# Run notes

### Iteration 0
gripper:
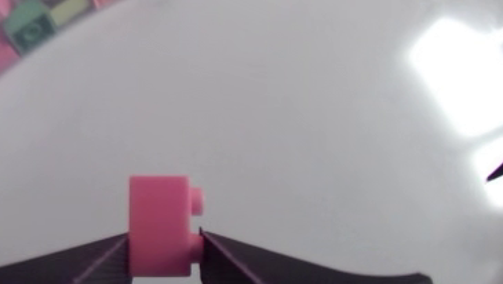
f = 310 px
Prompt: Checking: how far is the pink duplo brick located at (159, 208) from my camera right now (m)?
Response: 0.090 meters


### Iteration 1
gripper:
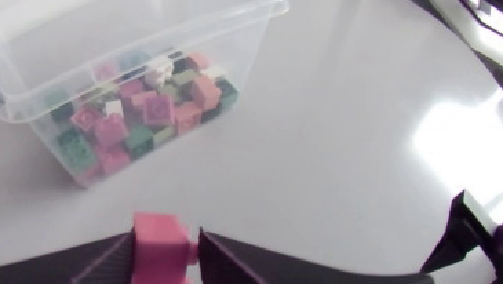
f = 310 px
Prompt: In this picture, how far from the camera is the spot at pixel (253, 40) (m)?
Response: 0.322 meters

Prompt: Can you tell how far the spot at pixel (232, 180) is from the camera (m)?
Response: 0.357 meters

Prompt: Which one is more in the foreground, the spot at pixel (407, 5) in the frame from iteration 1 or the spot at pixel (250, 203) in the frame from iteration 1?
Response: the spot at pixel (250, 203) in the frame from iteration 1

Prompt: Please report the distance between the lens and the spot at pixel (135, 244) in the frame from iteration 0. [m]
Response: 0.086 meters


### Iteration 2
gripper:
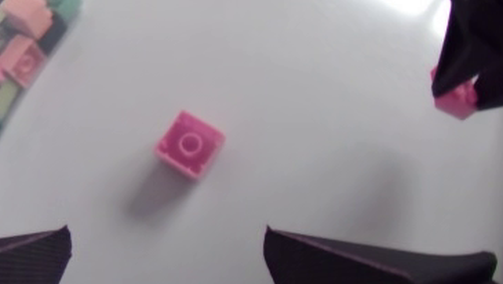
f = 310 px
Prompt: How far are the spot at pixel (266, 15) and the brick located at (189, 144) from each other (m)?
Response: 0.137 meters

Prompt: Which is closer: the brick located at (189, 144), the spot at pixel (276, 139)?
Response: the brick located at (189, 144)

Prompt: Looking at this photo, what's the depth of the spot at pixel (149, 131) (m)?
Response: 0.204 meters


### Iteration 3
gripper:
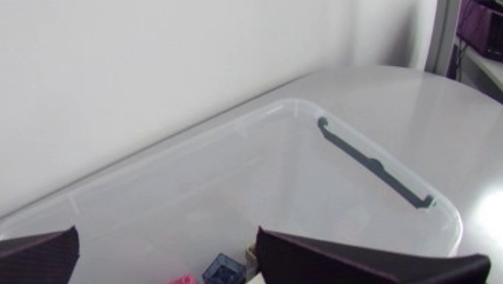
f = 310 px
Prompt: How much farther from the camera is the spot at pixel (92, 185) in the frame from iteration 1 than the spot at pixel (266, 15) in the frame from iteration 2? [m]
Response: 0.065 meters

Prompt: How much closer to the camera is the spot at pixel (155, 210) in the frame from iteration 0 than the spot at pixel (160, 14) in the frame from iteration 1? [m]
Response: 0.305 meters

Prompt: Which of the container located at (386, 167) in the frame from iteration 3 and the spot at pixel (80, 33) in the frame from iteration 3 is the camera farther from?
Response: the spot at pixel (80, 33) in the frame from iteration 3

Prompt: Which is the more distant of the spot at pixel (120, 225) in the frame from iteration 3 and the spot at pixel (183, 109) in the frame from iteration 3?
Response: the spot at pixel (183, 109) in the frame from iteration 3

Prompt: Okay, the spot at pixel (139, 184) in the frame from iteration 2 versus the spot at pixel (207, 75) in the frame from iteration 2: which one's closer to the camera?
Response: the spot at pixel (139, 184) in the frame from iteration 2

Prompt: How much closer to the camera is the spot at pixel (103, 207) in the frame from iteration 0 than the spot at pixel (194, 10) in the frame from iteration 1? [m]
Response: 0.233 meters

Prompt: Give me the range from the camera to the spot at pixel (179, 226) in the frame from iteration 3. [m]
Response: 0.253 meters

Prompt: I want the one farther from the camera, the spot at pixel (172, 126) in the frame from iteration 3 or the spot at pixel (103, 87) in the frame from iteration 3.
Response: the spot at pixel (172, 126) in the frame from iteration 3

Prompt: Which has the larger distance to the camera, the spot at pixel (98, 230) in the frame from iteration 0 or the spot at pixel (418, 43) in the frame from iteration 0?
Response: the spot at pixel (418, 43) in the frame from iteration 0

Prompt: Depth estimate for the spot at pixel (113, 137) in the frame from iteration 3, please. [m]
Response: 0.462 meters

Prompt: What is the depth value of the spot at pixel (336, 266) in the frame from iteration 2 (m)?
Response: 0.071 meters

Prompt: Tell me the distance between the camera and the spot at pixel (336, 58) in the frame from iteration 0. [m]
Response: 0.241 meters

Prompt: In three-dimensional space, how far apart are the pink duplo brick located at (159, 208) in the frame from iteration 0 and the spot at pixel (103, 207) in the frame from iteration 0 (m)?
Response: 0.096 meters

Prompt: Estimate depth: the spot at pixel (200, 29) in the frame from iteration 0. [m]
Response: 0.217 meters

